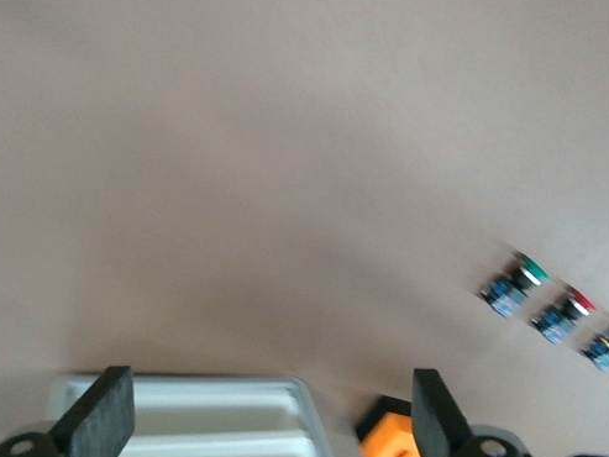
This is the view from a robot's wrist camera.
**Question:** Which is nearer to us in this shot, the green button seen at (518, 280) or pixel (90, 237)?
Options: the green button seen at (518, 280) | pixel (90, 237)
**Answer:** pixel (90, 237)

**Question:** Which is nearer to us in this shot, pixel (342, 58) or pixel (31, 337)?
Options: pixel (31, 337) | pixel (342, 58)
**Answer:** pixel (342, 58)

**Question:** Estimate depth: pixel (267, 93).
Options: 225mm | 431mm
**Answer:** 431mm

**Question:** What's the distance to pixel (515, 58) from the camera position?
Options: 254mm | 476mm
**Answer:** 476mm

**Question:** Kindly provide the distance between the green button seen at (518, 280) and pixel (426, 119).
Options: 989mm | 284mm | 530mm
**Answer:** 284mm

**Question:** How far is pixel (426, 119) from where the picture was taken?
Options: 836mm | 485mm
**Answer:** 485mm

